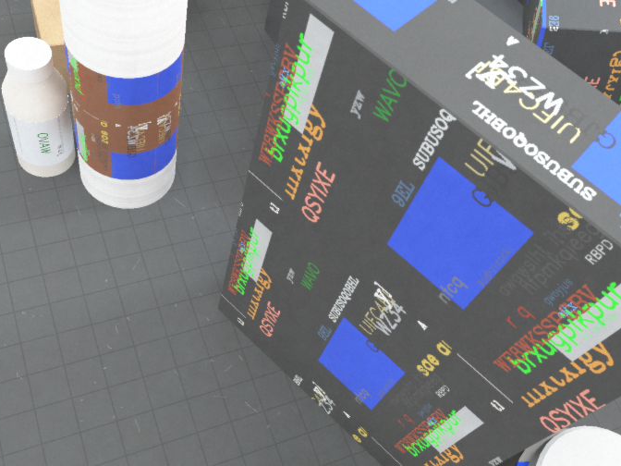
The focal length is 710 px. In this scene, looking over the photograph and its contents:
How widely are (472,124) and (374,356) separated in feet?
0.62

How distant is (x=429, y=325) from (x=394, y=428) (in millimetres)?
123

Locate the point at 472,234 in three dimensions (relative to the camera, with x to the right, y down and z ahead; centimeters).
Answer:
(6.6, 0.1, 29.2)

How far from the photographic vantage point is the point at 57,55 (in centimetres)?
56.5

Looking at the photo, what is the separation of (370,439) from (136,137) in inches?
10.32

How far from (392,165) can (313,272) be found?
0.12 meters

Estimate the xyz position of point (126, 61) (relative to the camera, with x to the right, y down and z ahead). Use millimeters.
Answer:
(-111, -103, 424)

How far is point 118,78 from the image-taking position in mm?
435

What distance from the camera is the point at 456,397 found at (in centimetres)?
37.6

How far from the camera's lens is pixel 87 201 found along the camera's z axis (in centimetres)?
55.7

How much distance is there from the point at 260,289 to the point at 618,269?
254 mm

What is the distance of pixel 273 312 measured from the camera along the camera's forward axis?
0.47 metres

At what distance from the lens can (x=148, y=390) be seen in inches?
19.32

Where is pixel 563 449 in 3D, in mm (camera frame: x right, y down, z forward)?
(139, 119, 392)

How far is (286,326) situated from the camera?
1.533 feet

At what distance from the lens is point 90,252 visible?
0.54 meters

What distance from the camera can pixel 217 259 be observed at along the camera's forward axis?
21.83 inches

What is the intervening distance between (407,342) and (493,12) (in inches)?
20.43
